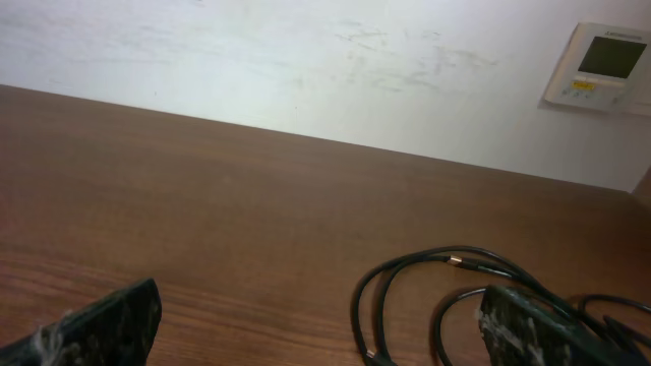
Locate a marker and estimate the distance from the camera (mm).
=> I don't see any marker in this image.
